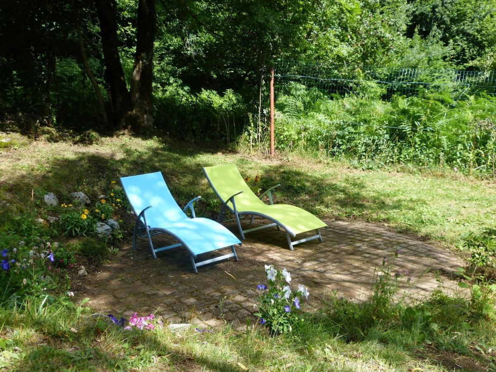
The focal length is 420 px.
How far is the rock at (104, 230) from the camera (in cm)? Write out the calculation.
Edges: (95, 230), (112, 230)
Real size: about 21.3 cm
Size in pixels = 112 - 95 = 17 px
Distance from the camera = focal length * real size / size in pixels = 420 * 21.3 / 17 = 526.2 cm
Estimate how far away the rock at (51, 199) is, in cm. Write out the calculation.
Edges: (43, 199), (57, 199)
Real size: about 19.4 cm
Size in pixels = 57 - 43 = 14 px
Distance from the camera = focal length * real size / size in pixels = 420 * 19.4 / 14 = 582.0 cm
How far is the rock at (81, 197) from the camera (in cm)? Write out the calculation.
Edges: (70, 193), (90, 202)
Real size: about 31.4 cm
Size in pixels = sqrt((90 - 70)^2 + (202 - 193)^2) = 22 px
Distance from the camera = focal length * real size / size in pixels = 420 * 31.4 / 22 = 599.5 cm
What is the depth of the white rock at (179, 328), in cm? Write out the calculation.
Edges: (167, 326), (191, 326)
Real size: about 17.3 cm
Size in pixels = 191 - 167 = 24 px
Distance from the camera = focal length * real size / size in pixels = 420 * 17.3 / 24 = 302.8 cm
